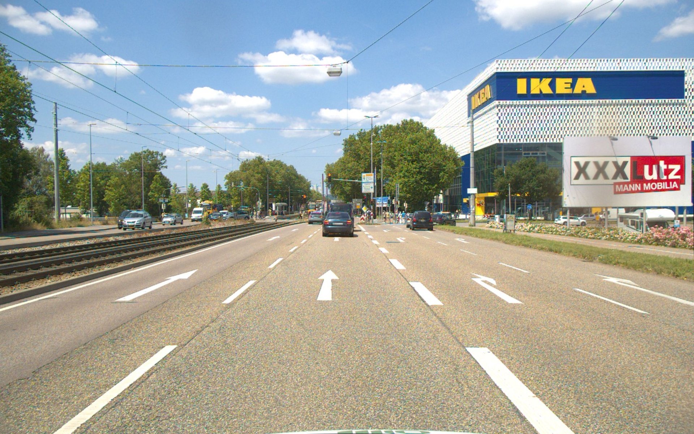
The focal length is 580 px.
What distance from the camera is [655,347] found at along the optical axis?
6.70m

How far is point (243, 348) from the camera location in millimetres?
6569

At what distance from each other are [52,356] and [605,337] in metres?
6.36

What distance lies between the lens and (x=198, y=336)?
704 centimetres

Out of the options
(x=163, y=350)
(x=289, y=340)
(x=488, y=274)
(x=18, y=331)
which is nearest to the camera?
(x=163, y=350)

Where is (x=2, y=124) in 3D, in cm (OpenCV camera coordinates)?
(-2410, -582, 4013)

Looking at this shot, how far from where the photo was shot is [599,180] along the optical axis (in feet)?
121

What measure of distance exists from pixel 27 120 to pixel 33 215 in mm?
15041

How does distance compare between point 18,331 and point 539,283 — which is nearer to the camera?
point 18,331

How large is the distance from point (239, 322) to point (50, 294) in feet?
16.0

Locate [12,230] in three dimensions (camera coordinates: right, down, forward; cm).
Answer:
(-2829, 132, 4846)

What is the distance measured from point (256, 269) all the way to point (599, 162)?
94.6 feet

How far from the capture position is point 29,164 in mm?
50501

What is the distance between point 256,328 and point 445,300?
365cm

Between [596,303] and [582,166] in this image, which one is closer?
[596,303]

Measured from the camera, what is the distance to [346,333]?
7.24m

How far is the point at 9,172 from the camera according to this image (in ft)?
157

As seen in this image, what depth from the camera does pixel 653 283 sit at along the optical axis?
42.0ft

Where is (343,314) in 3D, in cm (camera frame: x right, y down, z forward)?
(-13, 141, 856)

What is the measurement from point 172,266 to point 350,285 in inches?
250

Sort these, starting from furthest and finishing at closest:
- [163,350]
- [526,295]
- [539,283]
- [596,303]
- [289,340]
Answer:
[539,283], [526,295], [596,303], [289,340], [163,350]

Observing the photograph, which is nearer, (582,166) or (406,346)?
(406,346)

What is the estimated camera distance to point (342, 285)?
38.3ft
